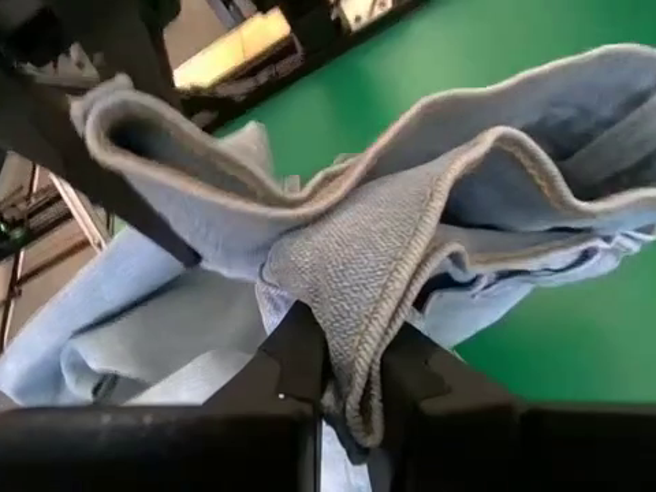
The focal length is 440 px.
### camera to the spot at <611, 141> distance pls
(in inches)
5.2in.

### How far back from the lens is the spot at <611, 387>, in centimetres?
29.7cm.

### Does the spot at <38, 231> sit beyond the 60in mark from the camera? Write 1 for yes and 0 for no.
0

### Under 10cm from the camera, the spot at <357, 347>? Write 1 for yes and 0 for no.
1

